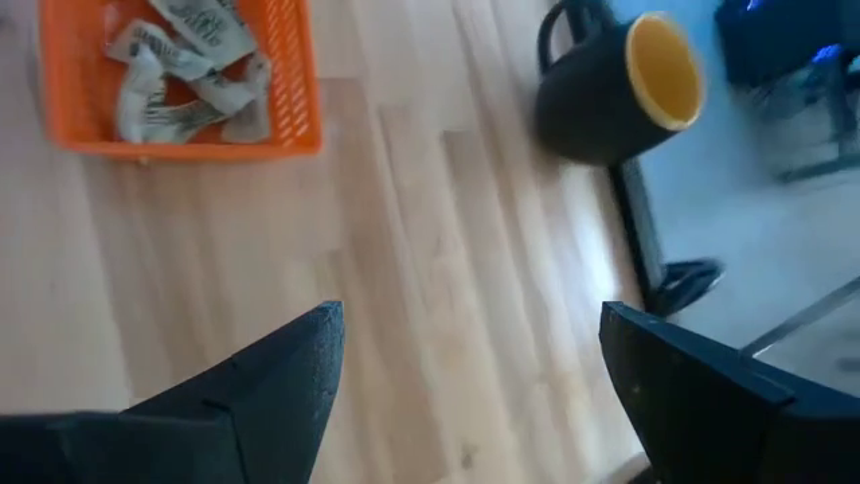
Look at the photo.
Would the packet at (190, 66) have to move left to line up with the gripper?
No.
To come in line with the gripper, should the orange perforated bin at (82, 22) be moved right or left in this photo?
right
Will the fingertips go beyond the orange perforated bin at (82, 22) if the gripper is pushed forward 7 cm?
No.
Moving forward 7 cm, would the gripper's fingertips stop short of the packet?
Yes.
